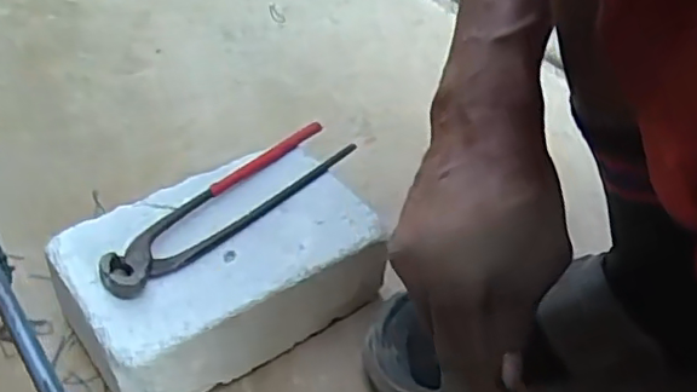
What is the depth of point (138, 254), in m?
0.468
